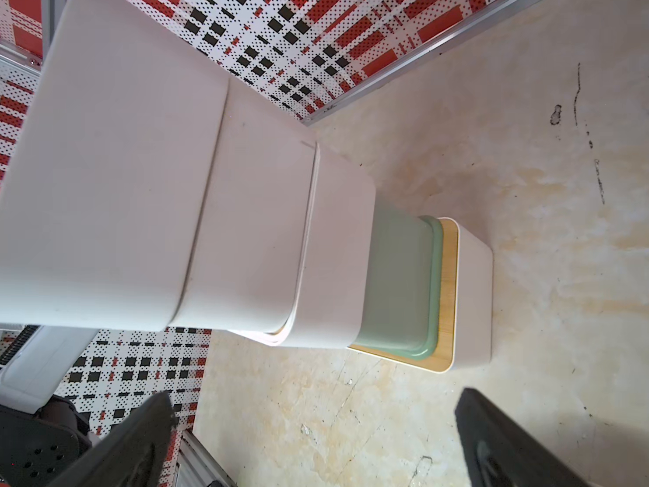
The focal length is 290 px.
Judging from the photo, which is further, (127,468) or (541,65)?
(541,65)

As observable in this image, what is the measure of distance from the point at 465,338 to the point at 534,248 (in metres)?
0.122

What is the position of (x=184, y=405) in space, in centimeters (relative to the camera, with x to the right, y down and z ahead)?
(-37.9, 41.0, 77.4)

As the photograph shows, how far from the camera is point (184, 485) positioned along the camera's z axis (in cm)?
68.9

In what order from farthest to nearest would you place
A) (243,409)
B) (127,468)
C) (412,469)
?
(243,409) > (412,469) > (127,468)

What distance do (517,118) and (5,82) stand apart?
3.010 ft

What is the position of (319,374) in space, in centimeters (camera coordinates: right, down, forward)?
(-0.8, 19.7, 47.4)

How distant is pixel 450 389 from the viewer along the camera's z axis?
33.5cm

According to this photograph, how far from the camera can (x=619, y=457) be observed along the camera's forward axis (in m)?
0.241

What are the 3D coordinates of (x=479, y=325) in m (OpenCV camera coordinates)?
(0.150, 0.074, 0.294)

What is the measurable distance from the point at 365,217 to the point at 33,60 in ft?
2.656

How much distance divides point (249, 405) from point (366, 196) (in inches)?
21.18

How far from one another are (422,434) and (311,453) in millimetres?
194

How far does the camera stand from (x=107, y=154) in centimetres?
9.9

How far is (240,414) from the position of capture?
0.601 metres

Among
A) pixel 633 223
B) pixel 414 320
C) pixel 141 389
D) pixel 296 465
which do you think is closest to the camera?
pixel 414 320

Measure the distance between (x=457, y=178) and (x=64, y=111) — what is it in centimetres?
39.1

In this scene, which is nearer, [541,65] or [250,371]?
[541,65]

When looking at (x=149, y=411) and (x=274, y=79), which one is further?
(x=274, y=79)

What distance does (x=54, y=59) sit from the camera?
0.090 m

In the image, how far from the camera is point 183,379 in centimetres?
77.6

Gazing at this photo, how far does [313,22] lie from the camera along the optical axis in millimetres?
491

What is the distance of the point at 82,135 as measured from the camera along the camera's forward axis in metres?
0.094
